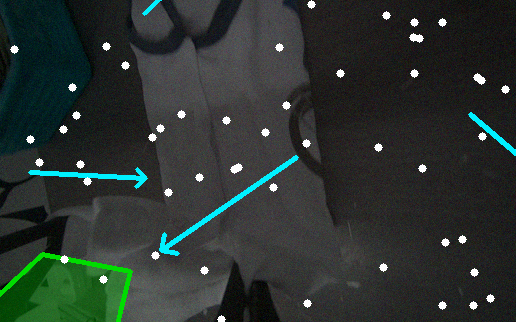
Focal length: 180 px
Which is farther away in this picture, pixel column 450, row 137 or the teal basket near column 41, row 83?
The teal basket near column 41, row 83.
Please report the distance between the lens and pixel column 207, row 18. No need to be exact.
Approx. 22 cm.
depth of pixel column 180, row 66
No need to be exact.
Approx. 24 cm.
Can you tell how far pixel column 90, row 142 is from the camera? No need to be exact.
Approx. 37 cm.
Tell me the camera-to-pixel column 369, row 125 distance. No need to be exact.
Approx. 17 cm.
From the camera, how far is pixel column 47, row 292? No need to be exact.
Approx. 52 cm.
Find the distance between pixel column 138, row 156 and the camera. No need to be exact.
Approx. 31 cm.
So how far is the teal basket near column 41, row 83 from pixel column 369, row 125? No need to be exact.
Approx. 46 cm.
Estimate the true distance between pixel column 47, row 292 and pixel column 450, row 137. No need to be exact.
Approx. 92 cm.
